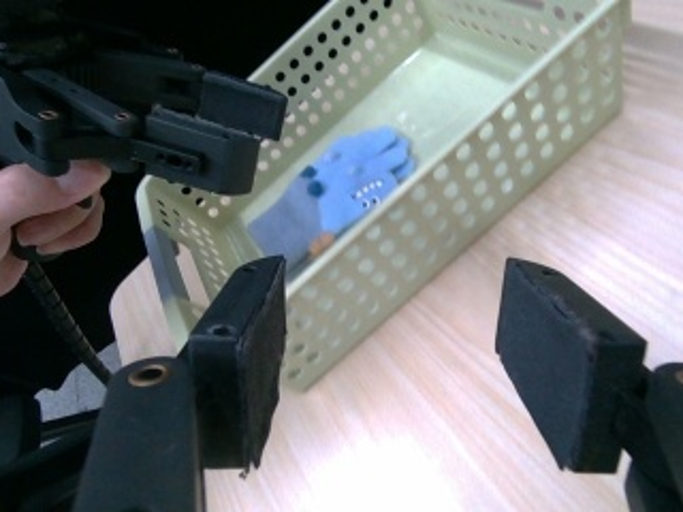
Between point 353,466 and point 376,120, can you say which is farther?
point 376,120

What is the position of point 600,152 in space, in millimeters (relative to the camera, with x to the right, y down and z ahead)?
(152, -61, 269)

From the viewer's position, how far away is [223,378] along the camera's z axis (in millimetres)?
69

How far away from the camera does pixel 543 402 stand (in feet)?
0.269

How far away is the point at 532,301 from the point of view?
8.6 centimetres

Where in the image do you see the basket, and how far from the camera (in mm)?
(536, 97), 230 mm

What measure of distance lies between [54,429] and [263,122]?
1.286m

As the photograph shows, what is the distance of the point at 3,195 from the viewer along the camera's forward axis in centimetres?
17.3

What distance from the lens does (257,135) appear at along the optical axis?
0.235 m

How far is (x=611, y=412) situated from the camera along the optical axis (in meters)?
0.070

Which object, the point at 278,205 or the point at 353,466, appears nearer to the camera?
the point at 353,466

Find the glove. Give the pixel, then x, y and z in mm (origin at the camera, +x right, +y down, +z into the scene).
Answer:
(344, 186), at (2, -50, 334)

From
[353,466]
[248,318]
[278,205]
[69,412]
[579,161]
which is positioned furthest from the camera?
[69,412]

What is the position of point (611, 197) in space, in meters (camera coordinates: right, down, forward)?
(0.149, -0.032, 0.252)

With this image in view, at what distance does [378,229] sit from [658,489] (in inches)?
7.04

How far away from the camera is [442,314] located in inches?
10.62

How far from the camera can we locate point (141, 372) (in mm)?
68

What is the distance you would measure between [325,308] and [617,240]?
6.18 inches

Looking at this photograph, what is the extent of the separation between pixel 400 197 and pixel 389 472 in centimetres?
14.2
